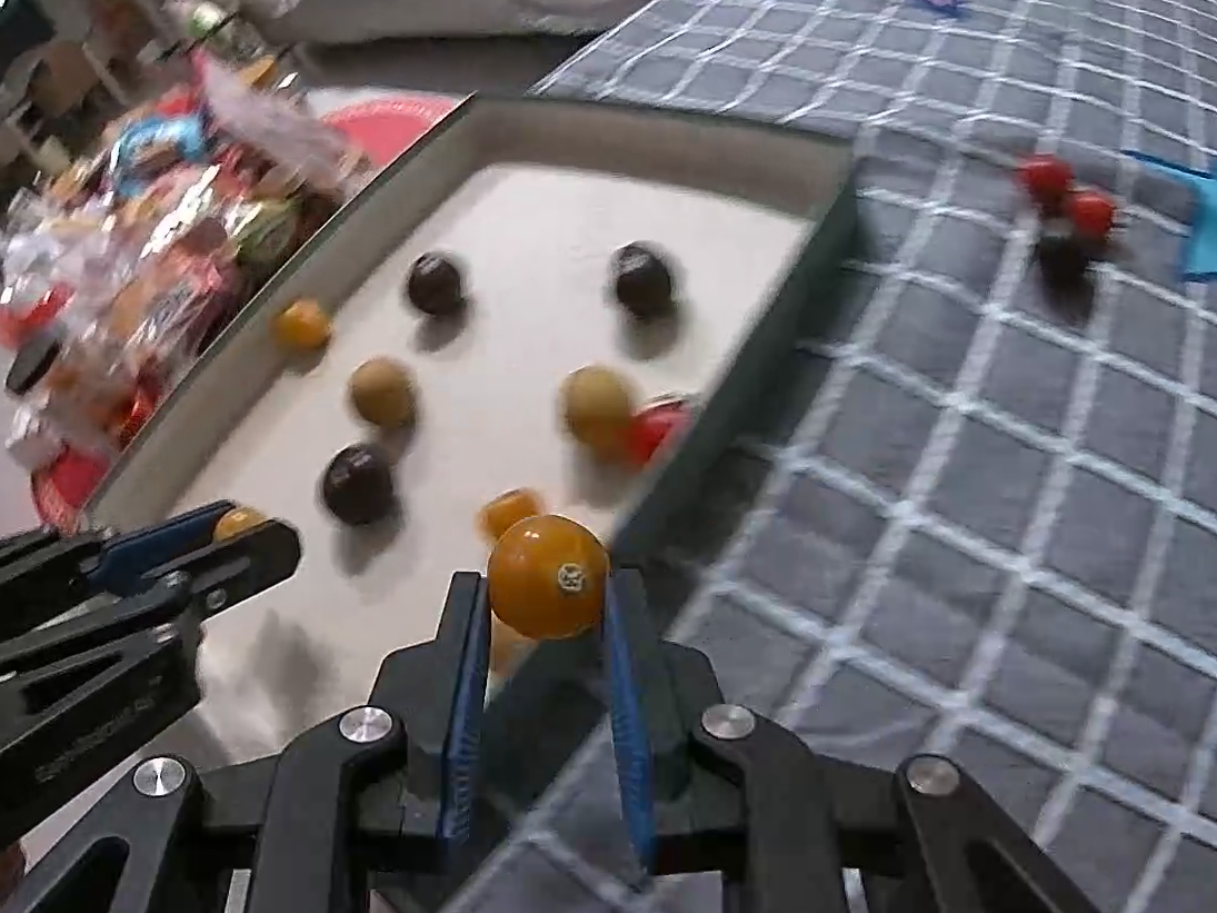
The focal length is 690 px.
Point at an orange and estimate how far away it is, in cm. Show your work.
Position in the image: (548, 564)
Edge pixels: (538, 638), (555, 515)
Span in pixels = sqrt((555 - 538)**2 + (638 - 515)**2) = 124 px
True span ~ 2.3 cm
Depth = focal length * true span / span in pixels = 690 * 2.3 / 124 = 12.8 cm
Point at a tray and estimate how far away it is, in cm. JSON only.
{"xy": [530, 192], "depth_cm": 31.2}
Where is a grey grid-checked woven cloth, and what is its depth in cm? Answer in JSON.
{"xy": [1030, 558], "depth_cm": 14.9}
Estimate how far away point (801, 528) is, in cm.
18.1
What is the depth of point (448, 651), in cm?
9.2
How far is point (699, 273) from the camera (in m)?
0.25
